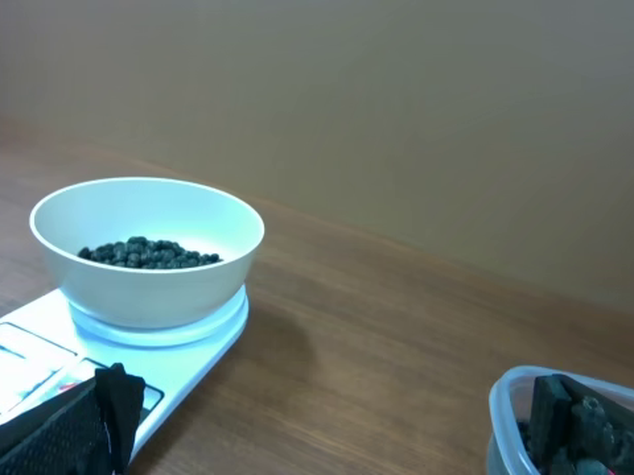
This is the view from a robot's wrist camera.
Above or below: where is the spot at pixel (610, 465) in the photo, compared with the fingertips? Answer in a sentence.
In the photo, the spot at pixel (610, 465) is below the fingertips.
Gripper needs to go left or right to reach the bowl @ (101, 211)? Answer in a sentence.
To reach the bowl @ (101, 211), the hand has to go left.
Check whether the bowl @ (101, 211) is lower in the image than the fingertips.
No.
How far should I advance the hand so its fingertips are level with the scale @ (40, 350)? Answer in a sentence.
Along the gripper's pointing direction, the scale @ (40, 350) lies ahead of the fingertips by 0.162 m.
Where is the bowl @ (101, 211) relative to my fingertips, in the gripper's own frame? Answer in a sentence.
In the end effector's own frame, reaching the bowl @ (101, 211) takes a move of 0.207 m to the left, 0.063 m down and 0.274 m forward.
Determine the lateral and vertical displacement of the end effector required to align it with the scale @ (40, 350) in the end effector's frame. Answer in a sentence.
The in-plane displacement from the gripper axis to the scale @ (40, 350) amounts to 0.206 m to the left and 0.123 m down.
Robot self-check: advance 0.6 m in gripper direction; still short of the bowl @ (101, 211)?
no
